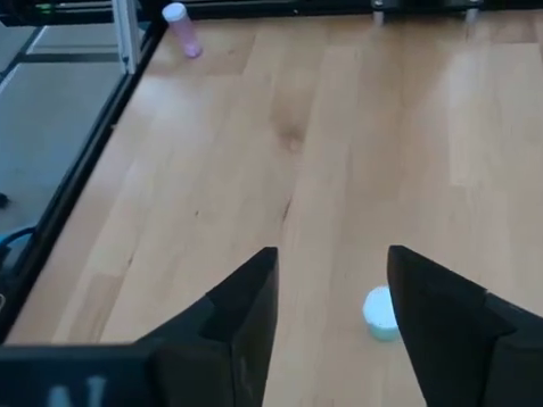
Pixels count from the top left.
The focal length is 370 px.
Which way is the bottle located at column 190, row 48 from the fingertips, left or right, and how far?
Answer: left: 15.7 centimeters
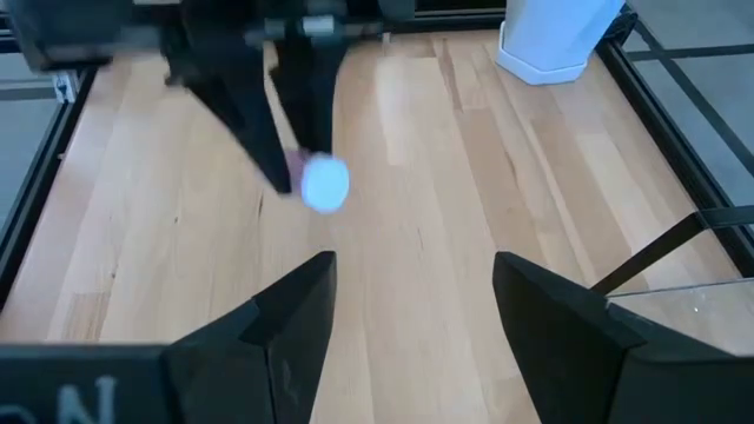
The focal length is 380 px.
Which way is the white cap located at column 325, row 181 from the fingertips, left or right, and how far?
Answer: left: 3.5 centimeters
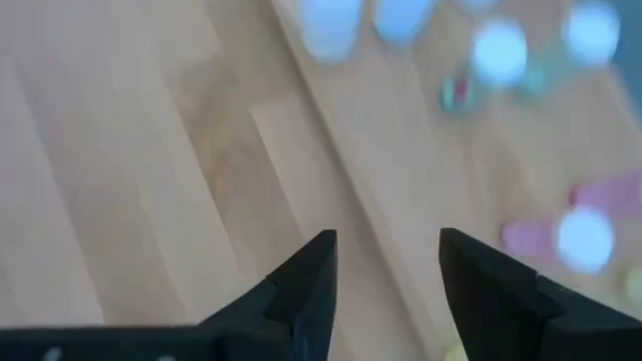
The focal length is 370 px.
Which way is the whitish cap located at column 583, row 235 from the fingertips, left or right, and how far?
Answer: right: 9.4 centimeters
